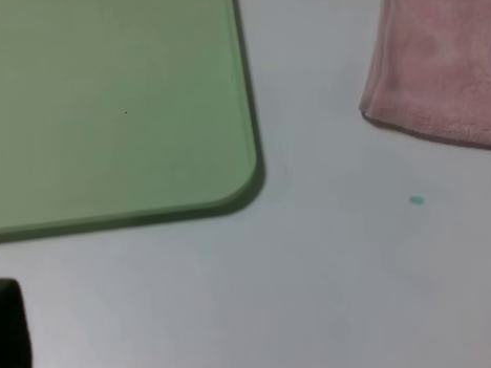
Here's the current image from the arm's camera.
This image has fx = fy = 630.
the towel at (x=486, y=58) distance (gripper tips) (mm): 378
